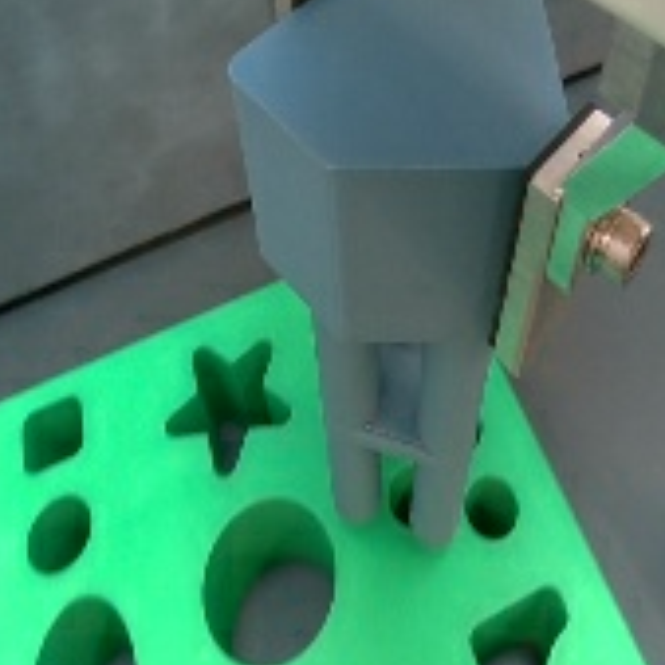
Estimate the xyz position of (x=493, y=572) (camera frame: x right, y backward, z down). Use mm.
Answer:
(62, -230, 69)

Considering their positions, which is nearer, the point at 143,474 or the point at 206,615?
the point at 206,615

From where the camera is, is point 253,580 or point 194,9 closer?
point 253,580

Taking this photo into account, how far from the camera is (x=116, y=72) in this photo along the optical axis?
374 millimetres

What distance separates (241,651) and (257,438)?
0.07m

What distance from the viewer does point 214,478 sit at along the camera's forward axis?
0.859 feet

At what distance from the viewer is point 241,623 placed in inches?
10.83

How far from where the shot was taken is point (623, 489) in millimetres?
291

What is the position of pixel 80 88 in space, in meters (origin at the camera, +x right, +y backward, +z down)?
(-0.146, -0.371, -0.106)

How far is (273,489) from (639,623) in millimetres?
168

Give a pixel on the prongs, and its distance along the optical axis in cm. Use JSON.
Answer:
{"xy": [419, 482], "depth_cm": 20.4}

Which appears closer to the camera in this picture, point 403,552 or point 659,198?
point 403,552

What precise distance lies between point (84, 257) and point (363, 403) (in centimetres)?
26.5

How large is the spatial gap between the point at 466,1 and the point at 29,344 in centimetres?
31.9

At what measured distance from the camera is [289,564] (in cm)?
28.5

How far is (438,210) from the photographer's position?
12.3 centimetres

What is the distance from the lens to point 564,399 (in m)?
0.32

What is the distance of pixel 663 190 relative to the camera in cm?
38.3
